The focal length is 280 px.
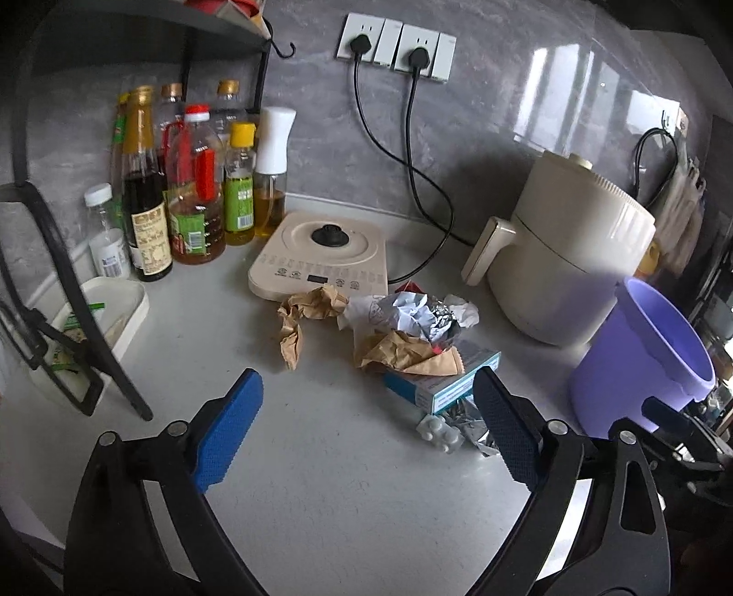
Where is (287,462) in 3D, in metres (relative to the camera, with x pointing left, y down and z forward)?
(0.061, 0.131, 0.186)

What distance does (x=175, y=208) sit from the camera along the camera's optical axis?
0.291m

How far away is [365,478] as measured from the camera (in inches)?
7.42

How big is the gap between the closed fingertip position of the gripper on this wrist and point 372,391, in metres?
0.139

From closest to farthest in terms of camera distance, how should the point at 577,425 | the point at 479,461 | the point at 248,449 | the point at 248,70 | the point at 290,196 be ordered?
1. the point at 248,449
2. the point at 479,461
3. the point at 577,425
4. the point at 248,70
5. the point at 290,196

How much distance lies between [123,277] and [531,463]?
437 millimetres

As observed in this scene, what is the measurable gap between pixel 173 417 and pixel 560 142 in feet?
2.234

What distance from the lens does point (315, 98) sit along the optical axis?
367 mm

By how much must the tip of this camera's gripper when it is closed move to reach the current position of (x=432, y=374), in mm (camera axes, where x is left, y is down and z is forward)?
(-55, 32, 93)

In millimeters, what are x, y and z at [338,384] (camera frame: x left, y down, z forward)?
(26, 85, 256)

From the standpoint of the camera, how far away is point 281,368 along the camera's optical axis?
0.256 meters

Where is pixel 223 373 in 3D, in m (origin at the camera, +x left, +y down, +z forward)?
(0.134, 0.074, 0.234)

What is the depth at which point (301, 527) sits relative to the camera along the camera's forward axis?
14.6cm

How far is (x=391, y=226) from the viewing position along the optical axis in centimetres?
49.1

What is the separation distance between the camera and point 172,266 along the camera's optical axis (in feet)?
1.086

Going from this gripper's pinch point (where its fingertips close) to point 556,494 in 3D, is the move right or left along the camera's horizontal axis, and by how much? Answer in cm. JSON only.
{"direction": "right", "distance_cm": 4.5}

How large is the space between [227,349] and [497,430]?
0.828 feet

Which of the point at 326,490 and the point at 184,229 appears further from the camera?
the point at 184,229

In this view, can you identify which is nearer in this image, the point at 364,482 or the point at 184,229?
the point at 364,482

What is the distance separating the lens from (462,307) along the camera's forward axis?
34.4 centimetres

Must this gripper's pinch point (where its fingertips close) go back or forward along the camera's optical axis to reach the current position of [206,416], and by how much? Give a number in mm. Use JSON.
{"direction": "back", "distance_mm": 57}

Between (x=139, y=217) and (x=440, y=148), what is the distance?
45.1 cm

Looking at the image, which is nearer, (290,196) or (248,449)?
(248,449)

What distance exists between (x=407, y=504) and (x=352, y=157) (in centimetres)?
47.1

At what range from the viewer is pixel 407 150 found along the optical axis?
41.3cm

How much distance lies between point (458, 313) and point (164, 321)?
0.350 metres

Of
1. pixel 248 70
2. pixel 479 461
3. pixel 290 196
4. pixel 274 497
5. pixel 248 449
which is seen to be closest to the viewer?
pixel 274 497
